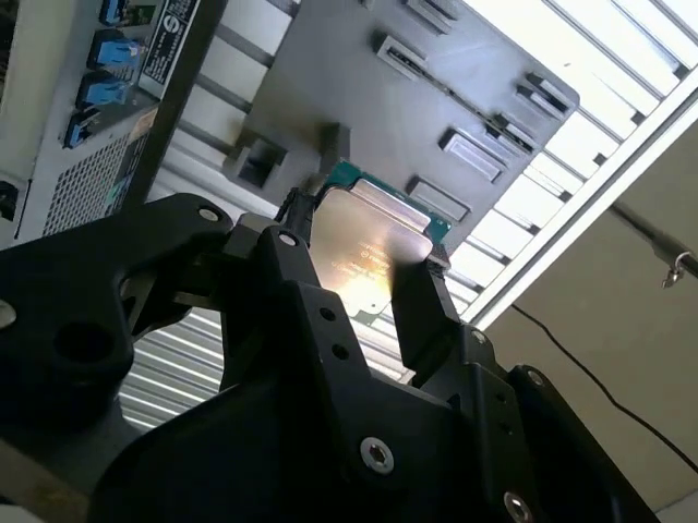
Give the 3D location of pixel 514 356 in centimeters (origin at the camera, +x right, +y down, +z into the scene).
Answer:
(61.9, 35.9, 160.2)

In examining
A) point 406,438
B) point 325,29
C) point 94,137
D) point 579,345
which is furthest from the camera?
point 579,345

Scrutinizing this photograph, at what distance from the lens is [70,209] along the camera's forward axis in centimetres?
25.5

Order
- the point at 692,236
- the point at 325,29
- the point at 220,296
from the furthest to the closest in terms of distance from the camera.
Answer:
the point at 692,236 > the point at 325,29 > the point at 220,296

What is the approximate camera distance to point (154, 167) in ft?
1.134

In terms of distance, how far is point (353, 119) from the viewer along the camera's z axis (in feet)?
1.117

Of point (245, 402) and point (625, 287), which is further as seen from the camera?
point (625, 287)

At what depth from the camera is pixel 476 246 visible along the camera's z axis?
0.412m

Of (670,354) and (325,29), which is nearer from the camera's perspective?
(325,29)

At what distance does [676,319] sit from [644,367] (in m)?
0.237

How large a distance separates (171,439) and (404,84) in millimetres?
319

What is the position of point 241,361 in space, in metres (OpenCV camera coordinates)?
(-0.023, 0.022, 0.093)

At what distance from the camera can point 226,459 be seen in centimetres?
6.0

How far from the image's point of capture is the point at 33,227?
216 millimetres

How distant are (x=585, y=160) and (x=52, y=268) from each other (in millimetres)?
400

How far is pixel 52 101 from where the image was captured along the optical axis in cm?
17.3

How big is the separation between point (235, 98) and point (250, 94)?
13mm

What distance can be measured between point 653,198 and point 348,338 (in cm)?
151.6

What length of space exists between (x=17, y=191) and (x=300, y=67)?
0.674ft

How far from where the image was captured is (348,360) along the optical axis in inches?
3.05

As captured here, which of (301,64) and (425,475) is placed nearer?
(425,475)

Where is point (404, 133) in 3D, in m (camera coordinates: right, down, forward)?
(0.045, -0.102, 0.347)

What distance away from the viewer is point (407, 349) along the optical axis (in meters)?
0.136
